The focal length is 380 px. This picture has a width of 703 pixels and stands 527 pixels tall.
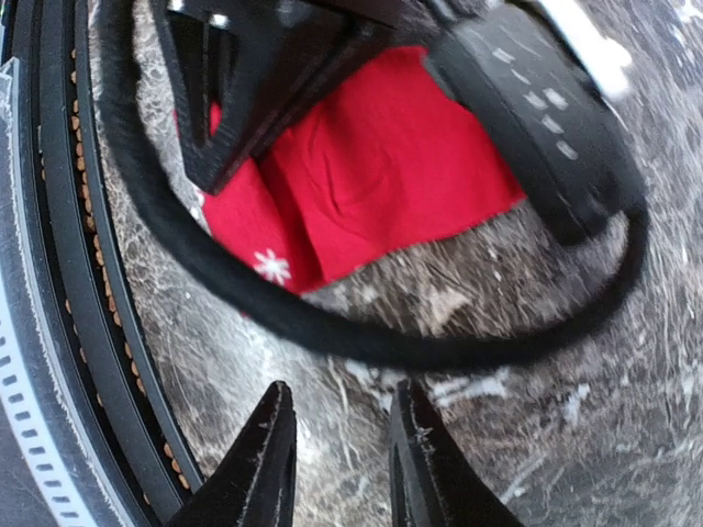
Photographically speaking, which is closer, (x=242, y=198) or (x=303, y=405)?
(x=242, y=198)

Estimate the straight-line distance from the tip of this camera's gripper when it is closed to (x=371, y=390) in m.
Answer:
0.067

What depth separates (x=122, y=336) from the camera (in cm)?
15.5

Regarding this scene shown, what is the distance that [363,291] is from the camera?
0.144 metres

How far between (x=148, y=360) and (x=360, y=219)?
0.363 ft

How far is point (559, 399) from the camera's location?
0.138m

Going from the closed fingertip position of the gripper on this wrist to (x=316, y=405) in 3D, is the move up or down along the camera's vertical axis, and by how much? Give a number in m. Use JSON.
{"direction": "down", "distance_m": 0.027}

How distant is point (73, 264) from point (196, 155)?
95mm

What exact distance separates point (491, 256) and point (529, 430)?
79 mm

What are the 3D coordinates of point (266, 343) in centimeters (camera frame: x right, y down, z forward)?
(-2.9, 3.1, 14.6)

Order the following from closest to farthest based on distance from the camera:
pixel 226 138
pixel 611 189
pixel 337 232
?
pixel 611 189, pixel 226 138, pixel 337 232

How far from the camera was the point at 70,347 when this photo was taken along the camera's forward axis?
6.02 inches

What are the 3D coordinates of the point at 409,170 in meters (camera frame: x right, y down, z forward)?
(0.025, -0.035, 0.135)

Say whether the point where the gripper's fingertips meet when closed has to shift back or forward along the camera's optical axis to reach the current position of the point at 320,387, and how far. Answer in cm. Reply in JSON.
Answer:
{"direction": "forward", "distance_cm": 6.4}

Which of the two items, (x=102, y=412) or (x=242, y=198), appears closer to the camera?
(x=242, y=198)

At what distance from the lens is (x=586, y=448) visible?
137 mm

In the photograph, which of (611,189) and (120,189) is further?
(120,189)

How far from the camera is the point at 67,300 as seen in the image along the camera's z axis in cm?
15.4

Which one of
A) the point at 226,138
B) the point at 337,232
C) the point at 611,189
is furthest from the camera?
the point at 337,232

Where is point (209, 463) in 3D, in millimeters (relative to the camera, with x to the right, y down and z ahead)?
(-59, 90, 147)

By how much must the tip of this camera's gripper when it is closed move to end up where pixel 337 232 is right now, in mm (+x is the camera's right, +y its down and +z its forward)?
(-2, -42, 56)

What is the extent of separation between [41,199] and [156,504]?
0.170 m

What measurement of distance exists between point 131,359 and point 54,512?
0.432ft

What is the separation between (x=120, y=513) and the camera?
0.147 metres

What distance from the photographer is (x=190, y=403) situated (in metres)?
0.148

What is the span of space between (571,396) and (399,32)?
17.8 centimetres

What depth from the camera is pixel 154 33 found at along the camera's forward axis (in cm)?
15.0
